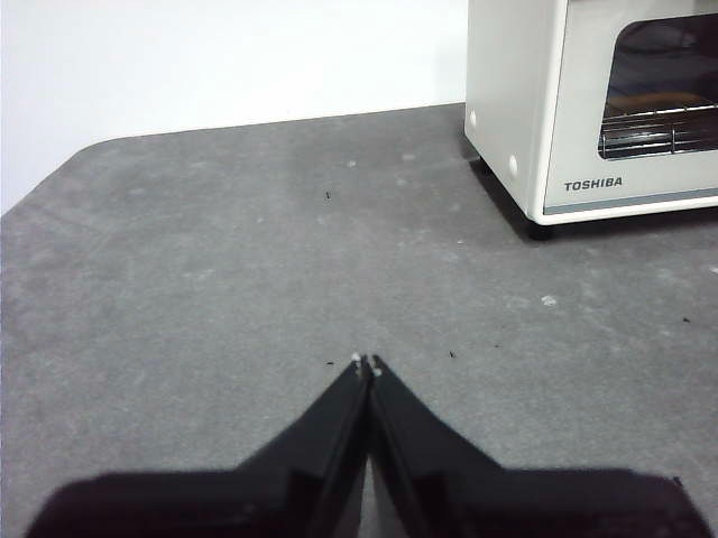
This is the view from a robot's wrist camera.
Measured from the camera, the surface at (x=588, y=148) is 34.8 centimetres away.
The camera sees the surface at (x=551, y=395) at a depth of 27.4 centimetres.
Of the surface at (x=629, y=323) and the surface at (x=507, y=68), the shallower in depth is the surface at (x=629, y=323).
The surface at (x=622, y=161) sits 35.5 centimetres from the camera.
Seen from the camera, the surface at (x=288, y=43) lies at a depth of 68.7 centimetres.
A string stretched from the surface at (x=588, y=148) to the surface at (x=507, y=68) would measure 9.4 centimetres.
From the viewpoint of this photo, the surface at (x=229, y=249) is 43.7 centimetres away.
